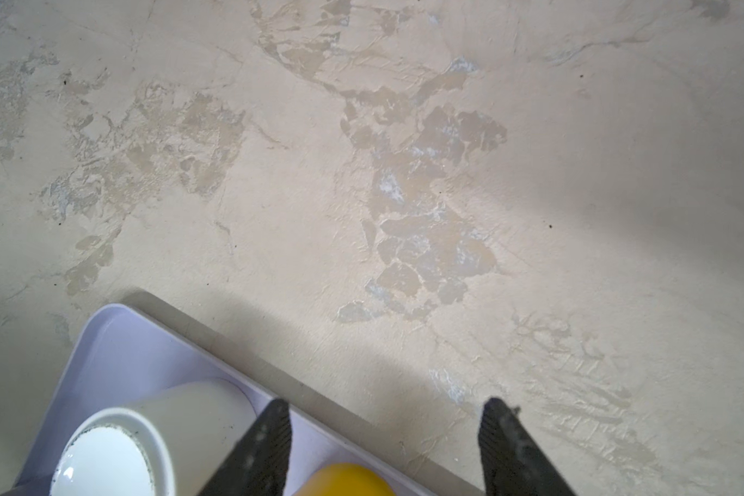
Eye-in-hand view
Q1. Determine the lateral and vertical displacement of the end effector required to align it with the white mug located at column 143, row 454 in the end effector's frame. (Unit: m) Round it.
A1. 0.12 m to the left / 0.10 m down

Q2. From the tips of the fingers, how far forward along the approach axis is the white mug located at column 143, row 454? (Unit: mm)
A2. 56 mm

